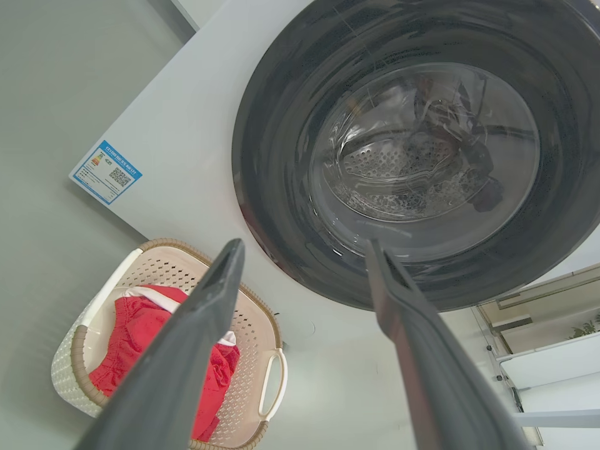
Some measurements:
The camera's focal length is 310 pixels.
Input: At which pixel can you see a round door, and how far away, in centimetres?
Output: 271,138, 37 centimeters
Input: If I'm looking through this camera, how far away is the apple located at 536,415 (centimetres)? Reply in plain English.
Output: I can't find the apple in this picture.
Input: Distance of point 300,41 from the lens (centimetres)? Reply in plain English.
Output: About 30 centimeters from the camera.
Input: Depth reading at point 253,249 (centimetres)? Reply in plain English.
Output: 51 centimeters.
